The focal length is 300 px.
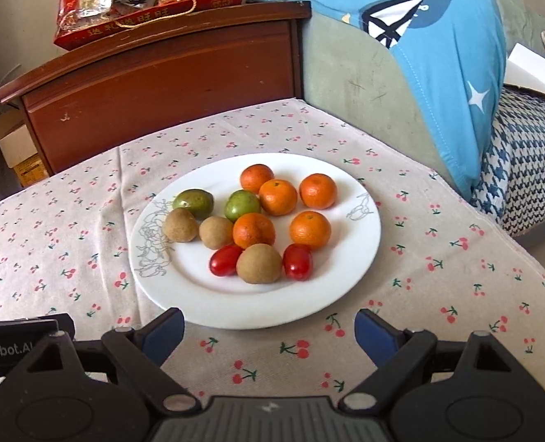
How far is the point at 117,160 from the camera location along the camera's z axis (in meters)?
0.374

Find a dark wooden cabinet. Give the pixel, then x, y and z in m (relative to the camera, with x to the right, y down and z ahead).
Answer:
[166,87], at (-0.157, -0.203, 0.410)

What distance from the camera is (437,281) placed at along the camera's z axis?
19.7 cm

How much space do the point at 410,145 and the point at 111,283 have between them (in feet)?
1.041

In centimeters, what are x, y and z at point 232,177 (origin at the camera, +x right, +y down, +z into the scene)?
(-4.1, -4.4, 30.9)

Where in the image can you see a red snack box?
(141, 1)

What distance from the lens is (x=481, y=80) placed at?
0.202 m

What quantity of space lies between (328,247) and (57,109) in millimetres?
436

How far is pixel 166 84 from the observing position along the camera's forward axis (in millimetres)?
409

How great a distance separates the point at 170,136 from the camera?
0.410 m

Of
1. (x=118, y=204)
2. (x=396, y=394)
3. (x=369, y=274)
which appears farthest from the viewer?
(x=118, y=204)

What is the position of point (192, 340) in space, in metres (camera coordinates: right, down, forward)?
(-0.052, 0.077, 0.183)

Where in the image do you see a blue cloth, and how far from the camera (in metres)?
[438,67], 0.222 metres

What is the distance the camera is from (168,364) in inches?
6.67

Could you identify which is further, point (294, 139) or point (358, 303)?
point (294, 139)

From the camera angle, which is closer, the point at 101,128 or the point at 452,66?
the point at 452,66

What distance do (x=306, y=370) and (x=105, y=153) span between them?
0.405 m

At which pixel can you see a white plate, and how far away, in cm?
(348, 260), 20.9 cm

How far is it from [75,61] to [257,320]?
41.6 centimetres

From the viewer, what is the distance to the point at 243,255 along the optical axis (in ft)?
0.661

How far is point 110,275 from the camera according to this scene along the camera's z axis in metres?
0.231
